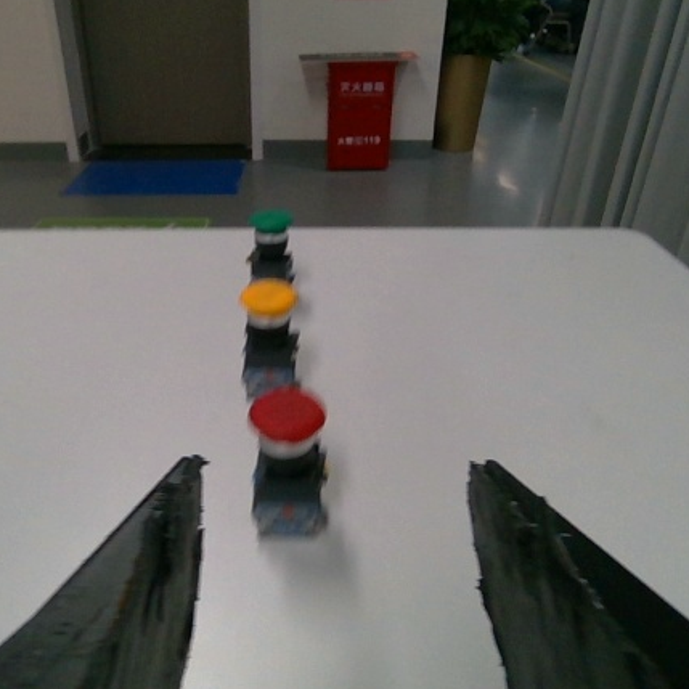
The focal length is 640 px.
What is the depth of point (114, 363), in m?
0.481
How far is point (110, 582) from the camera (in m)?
0.071
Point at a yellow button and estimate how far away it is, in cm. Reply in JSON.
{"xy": [270, 297], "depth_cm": 42.9}
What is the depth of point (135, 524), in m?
0.081
